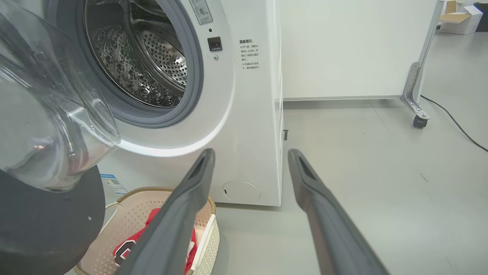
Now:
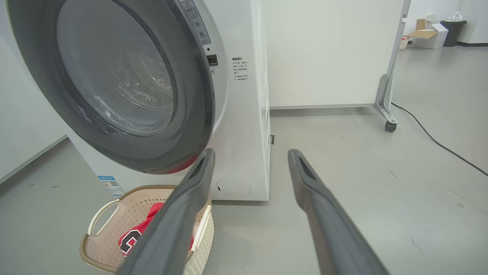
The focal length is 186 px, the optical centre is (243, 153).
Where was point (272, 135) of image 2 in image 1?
[285, 130]
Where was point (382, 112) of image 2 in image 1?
[411, 105]
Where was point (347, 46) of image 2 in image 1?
[373, 29]
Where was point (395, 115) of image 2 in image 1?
[426, 109]
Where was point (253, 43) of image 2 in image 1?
[266, 20]
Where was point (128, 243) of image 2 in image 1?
[122, 255]
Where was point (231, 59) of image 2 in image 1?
[238, 42]
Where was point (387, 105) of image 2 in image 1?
[416, 98]
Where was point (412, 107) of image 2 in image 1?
[443, 99]
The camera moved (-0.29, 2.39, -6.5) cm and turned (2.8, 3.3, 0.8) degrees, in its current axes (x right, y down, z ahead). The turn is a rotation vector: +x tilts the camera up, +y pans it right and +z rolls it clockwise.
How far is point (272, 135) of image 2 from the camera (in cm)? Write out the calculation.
Same point in image 1: (285, 130)
Lens distortion: small
Without the rotation = (285, 130) rotated by (-2.8, -3.3, -0.8) degrees = (273, 139)
Disparity in y = 139 - 135 = 4 px, too small to triangulate
Depth ≈ 98.9 cm
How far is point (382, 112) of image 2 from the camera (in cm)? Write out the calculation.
Same point in image 1: (411, 105)
Lens distortion: too large to triangulate
Depth ≈ 93.0 cm
